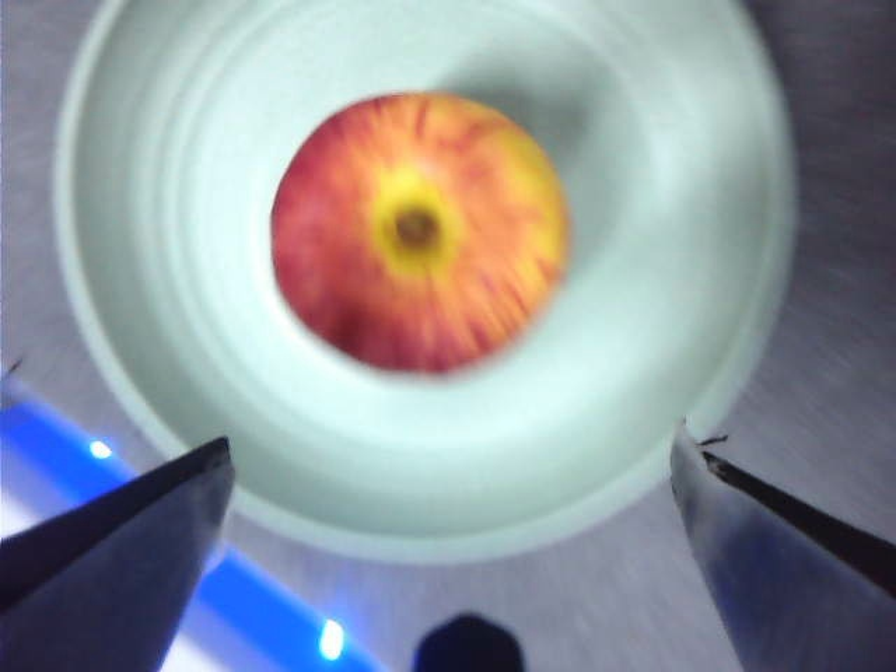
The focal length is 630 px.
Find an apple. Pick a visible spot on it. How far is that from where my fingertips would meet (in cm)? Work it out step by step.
Where the fingertips would meet: pixel (458, 455), depth: about 13.4 cm
Apple: pixel (422, 217), depth: about 13.3 cm
Ahead = object depth - fingertip depth = 13.3 - 13.4 = -0.1 cm
Right of the fingertips: about -0.8 cm
Down from the fingertips: about -5.0 cm
Straight-line distance = sqrt(ahead^2 + right^2 + down^2) = sqrt((-0.1)^2 + (-0.8)^2 + (-5.0)^2) = 5.1 cm
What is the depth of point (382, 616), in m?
0.240
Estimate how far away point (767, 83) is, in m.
0.186
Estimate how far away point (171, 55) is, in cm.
17.5
